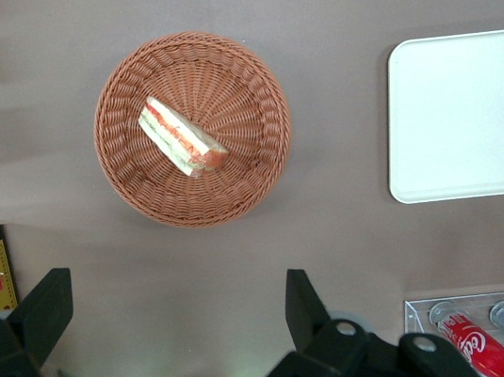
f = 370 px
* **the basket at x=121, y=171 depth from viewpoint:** 57 centimeters
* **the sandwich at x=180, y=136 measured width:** 6 centimeters
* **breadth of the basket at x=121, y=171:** 29 centimeters
